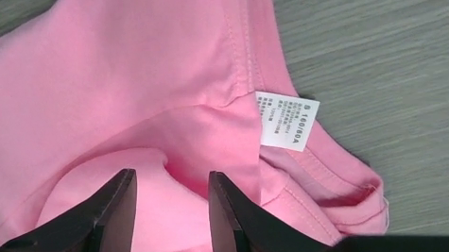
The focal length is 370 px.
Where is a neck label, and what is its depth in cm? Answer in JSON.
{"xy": [285, 120], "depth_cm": 20.0}
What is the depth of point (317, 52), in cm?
18.8
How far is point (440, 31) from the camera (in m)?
0.179
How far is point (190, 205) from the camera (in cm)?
20.0
